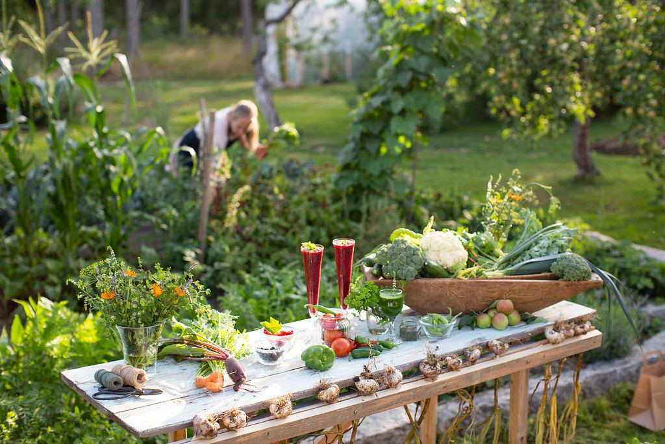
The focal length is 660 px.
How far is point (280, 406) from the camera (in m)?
1.755
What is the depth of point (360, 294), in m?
2.131
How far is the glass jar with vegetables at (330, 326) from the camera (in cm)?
209.0
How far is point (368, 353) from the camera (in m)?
2.045
